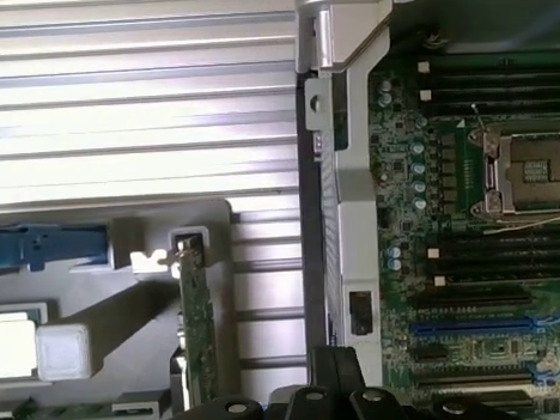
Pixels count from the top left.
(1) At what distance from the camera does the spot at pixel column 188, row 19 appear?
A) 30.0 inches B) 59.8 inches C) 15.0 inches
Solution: C
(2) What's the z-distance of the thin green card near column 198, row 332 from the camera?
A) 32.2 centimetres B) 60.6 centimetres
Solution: A
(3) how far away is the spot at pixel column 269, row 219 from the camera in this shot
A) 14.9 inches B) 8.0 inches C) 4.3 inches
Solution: A
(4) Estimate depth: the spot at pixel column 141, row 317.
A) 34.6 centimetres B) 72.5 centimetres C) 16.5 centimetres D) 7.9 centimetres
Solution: A
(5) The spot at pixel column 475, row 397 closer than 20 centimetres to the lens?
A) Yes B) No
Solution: B
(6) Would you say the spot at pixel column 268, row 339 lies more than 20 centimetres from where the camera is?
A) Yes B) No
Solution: A
